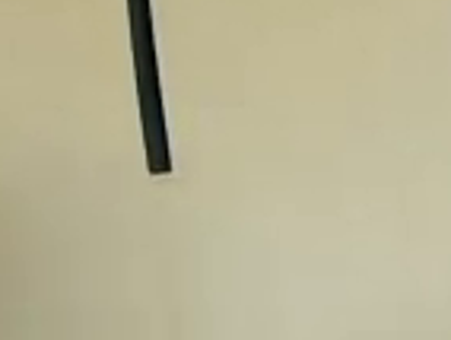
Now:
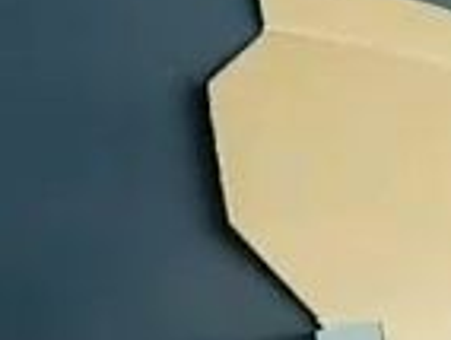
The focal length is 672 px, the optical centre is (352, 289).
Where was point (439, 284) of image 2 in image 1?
out of view
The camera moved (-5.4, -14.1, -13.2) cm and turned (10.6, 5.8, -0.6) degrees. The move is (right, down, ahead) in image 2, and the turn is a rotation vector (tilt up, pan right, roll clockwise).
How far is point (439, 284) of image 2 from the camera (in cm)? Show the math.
In image 1: out of view, so can't triangulate
Depth by eye ≈ 30.8 cm
